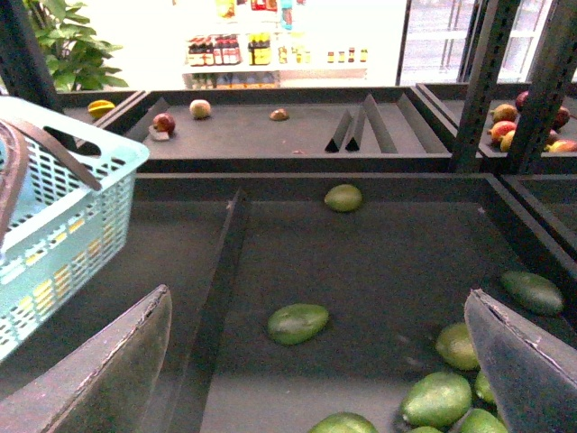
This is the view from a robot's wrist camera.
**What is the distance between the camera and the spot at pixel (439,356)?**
21.1 inches

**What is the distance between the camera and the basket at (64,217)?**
16.3 inches

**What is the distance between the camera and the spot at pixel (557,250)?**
25.2 inches

